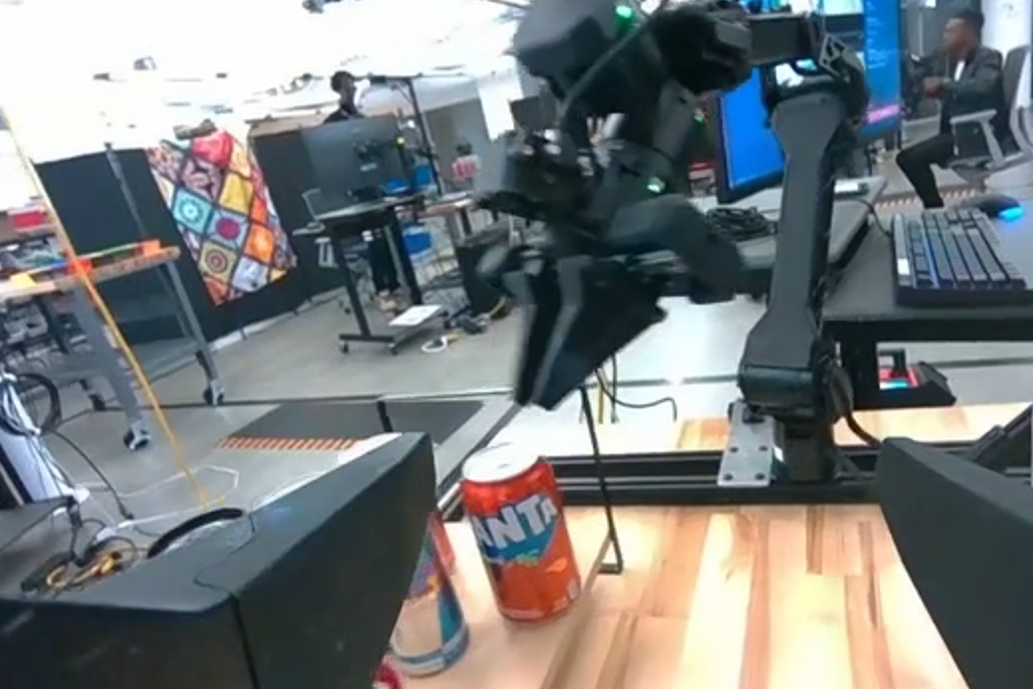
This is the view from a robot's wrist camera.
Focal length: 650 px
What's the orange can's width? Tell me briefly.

The orange can: about 6.2cm.

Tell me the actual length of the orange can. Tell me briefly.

12.9cm or so.

